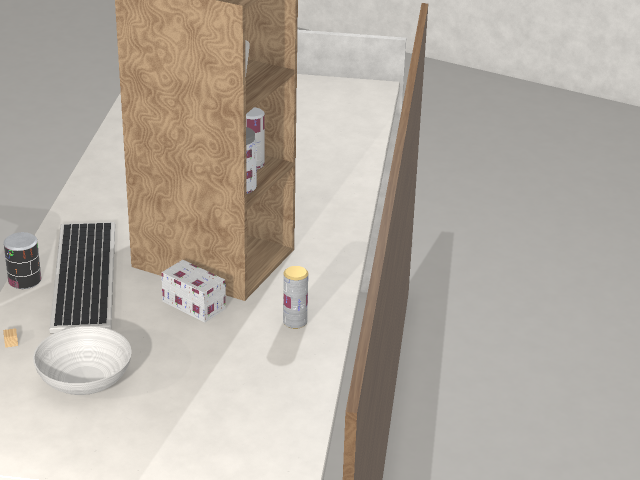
does the bowl at (82, 359) sit further than 6 metres away from the lens
=> nope
How far does the keyboard at (84, 276) lie from the point of view of this shot, in meters? Digits only.
=> 3.04
How distant is the bowl at (82, 359) from the keyboard at (84, 276), in meters? Digits only.
=> 0.30
